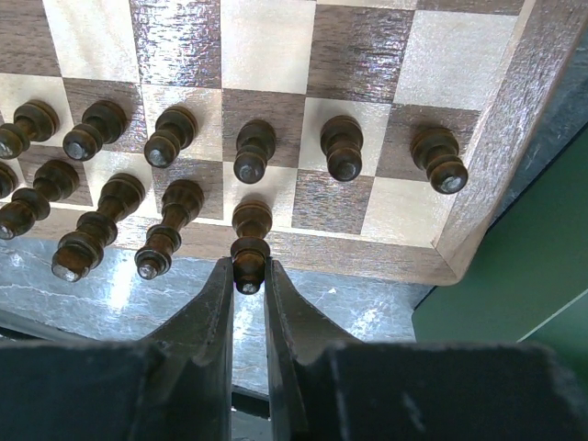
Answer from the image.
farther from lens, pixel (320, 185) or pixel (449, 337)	pixel (449, 337)
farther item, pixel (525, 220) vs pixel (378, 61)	pixel (525, 220)
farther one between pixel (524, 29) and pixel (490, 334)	pixel (490, 334)
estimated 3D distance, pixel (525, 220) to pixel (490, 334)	5 cm
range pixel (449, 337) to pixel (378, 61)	14 cm
